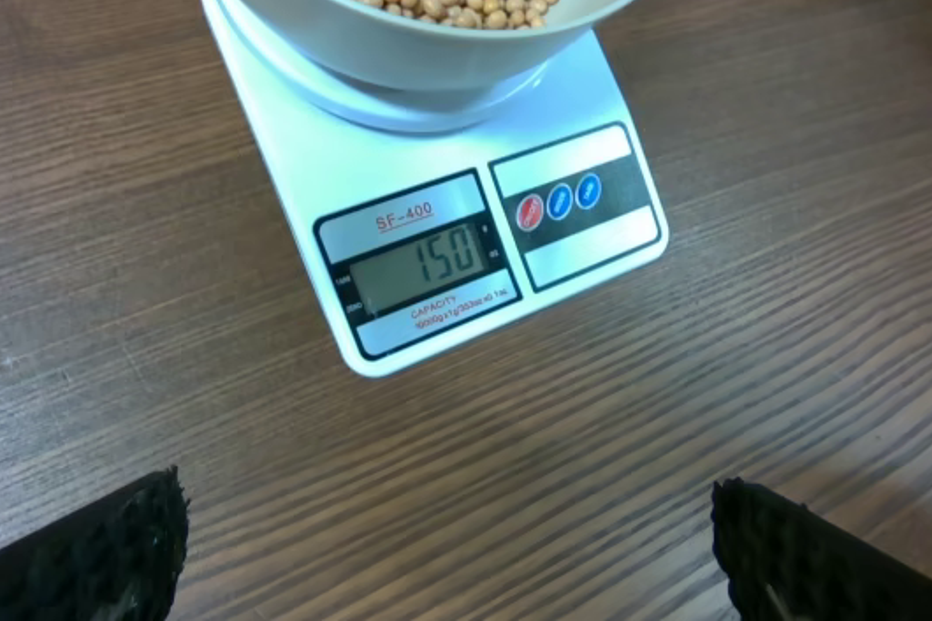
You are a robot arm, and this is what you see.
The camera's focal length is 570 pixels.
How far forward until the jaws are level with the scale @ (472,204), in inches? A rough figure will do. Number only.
6
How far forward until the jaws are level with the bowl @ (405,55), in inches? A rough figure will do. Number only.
4
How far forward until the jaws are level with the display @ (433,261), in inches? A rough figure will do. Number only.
5
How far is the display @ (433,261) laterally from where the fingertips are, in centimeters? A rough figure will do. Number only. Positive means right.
-1
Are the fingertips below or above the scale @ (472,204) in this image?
below
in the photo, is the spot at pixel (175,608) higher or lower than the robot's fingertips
lower
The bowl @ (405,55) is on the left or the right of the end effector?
left
